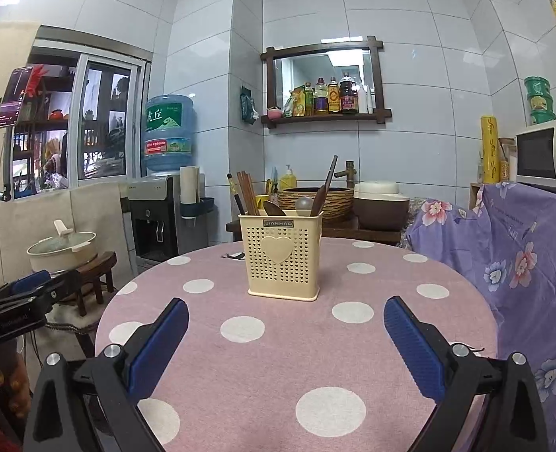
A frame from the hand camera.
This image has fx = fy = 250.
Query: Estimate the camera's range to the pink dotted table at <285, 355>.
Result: ~0.288 m
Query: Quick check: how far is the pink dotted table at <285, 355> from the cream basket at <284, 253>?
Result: ~0.179 m
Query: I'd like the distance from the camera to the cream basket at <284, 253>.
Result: ~0.420 m
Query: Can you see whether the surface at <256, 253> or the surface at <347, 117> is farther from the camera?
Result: the surface at <347, 117>
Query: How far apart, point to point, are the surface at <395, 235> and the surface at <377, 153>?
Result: ~0.600 m
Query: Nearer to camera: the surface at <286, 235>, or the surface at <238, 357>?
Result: the surface at <238, 357>
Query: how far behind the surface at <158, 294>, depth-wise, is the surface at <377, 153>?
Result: ~0.812 m
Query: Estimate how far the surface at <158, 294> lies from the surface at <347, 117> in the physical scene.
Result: ~1.244 m
